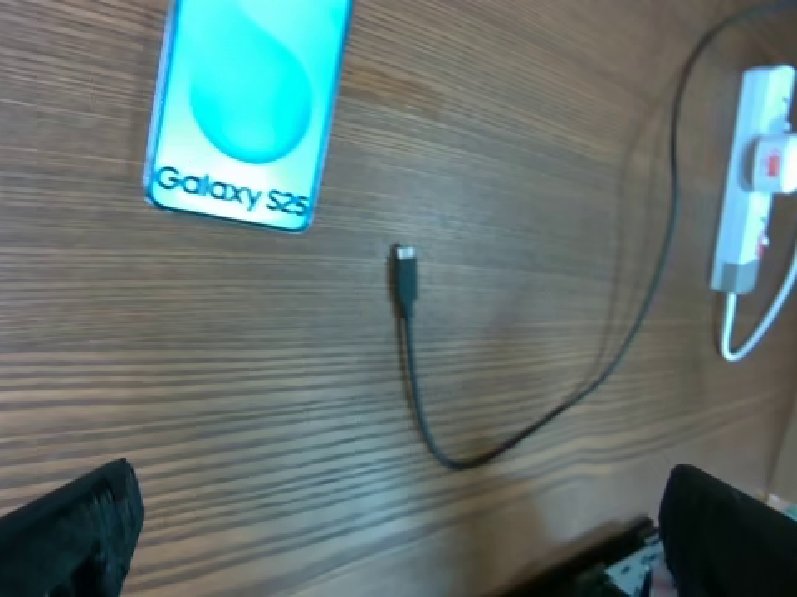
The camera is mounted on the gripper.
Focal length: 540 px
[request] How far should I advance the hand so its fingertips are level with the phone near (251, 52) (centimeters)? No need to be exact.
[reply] 16
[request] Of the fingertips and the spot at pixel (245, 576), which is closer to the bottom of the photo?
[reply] the spot at pixel (245, 576)
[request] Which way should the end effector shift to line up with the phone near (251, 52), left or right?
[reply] left
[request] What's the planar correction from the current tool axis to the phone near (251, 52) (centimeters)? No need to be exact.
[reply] 6 to the left, then 7 up
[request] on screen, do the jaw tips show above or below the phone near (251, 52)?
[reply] below
